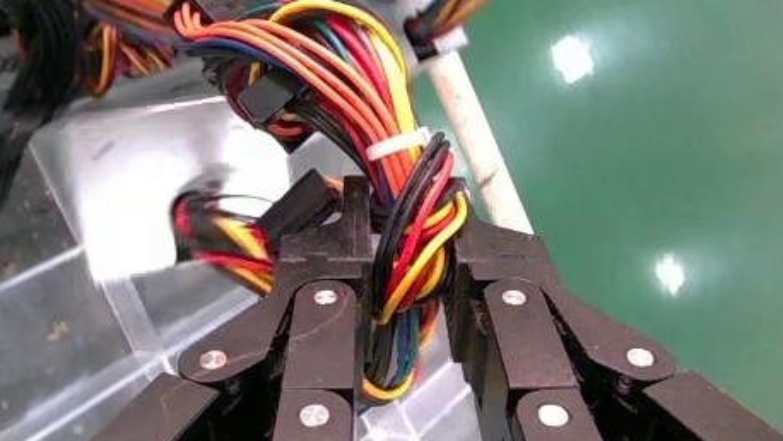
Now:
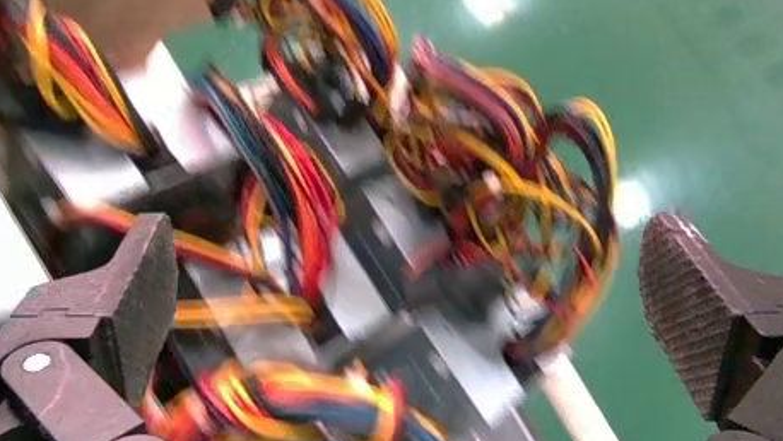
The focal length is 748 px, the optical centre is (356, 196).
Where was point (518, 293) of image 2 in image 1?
out of view
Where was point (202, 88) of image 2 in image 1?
out of view
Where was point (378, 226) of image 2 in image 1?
out of view
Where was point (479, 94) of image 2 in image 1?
out of view
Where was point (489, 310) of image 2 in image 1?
out of view
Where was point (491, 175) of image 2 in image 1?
out of view
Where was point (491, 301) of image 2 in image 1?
out of view
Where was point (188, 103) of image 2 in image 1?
out of view
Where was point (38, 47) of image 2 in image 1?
out of view
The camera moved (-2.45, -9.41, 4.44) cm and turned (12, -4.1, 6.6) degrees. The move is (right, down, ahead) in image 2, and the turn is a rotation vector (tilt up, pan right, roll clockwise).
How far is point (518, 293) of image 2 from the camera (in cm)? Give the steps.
Match in image 1: out of view, so can't triangulate
Depth by eye: about 39.8 cm
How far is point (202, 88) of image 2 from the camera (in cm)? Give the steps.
Match in image 1: out of view, so can't triangulate
Depth by eye: about 33.0 cm
